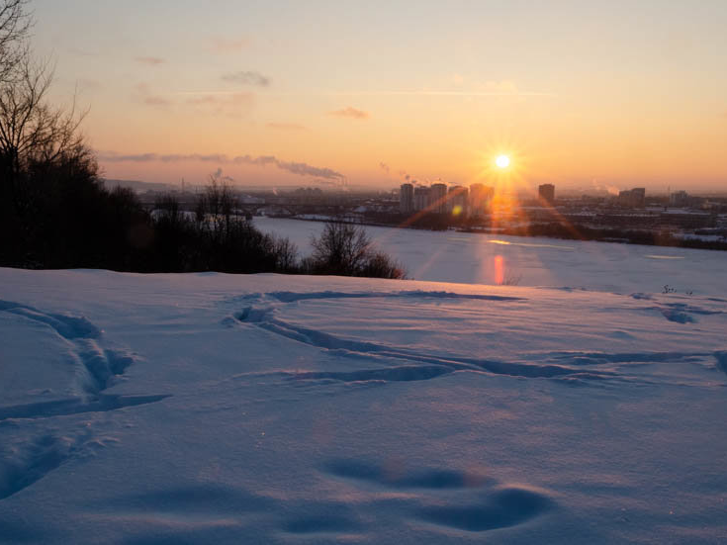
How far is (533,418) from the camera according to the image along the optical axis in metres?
2.40

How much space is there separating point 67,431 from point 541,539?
1.76 metres

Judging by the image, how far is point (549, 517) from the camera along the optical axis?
1.65 m

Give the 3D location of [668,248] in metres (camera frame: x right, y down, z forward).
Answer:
(22.61, -1.76, 40.21)

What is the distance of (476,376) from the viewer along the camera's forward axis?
295 cm

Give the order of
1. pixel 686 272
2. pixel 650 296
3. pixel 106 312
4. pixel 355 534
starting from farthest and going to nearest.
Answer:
pixel 686 272 > pixel 650 296 > pixel 106 312 > pixel 355 534

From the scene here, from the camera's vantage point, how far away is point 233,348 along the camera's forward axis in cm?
330

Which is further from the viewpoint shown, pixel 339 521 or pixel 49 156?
pixel 49 156

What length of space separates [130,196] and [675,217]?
55.3 m

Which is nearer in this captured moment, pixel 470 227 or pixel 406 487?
pixel 406 487

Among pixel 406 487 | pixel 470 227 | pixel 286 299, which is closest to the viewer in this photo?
pixel 406 487

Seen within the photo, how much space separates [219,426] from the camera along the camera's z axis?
7.17 ft

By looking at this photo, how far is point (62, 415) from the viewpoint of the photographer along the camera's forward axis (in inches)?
86.9

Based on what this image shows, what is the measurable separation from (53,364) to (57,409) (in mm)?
605

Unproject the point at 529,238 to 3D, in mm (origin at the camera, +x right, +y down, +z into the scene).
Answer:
(15552, -3146, 50326)

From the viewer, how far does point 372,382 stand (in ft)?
9.29

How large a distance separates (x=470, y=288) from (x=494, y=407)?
4.09m

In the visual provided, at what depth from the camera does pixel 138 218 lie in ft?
72.1

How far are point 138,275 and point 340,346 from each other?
3646mm

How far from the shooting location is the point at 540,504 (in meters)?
1.72

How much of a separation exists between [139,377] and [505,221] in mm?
65232

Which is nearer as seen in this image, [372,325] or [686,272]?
[372,325]

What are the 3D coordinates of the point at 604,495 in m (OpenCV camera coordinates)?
(0.80, 0.74, 1.78)
